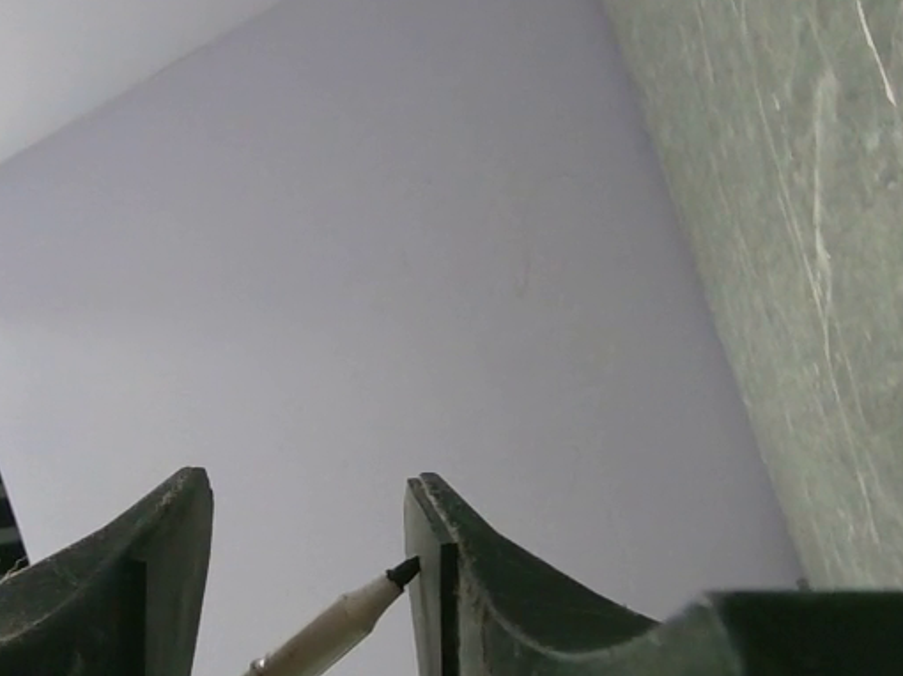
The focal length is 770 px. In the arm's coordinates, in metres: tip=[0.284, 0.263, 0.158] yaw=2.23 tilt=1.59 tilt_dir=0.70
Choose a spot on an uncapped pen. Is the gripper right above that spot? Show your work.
Uncapped pen: pixel (300, 655)
Where the gripper would land: right of the picture
Error right in the picture ≈ 0.004 m
Error up in the picture ≈ 0.031 m
Picture right, in the arm's axes = (cos(yaw), sin(yaw)) = (cos(2.23), sin(2.23)) = (-0.612, 0.790)
Picture up, in the arm's axes = (-sin(yaw), cos(yaw)) = (-0.790, -0.612)
Move = error right × picture right + error up × picture up = 0.004 × (-0.612, 0.790) + 0.031 × (-0.790, -0.612) = (-0.027, -0.016) m
Goal = tip + move = (0.284, 0.263) + (-0.027, -0.016) = (0.257, 0.247) m
Distance to move = √((-0.027)² + (-0.016)²) = 0.031 m
Lined up (within 0.02 m)? 0.031 ≥ 0.02, so no
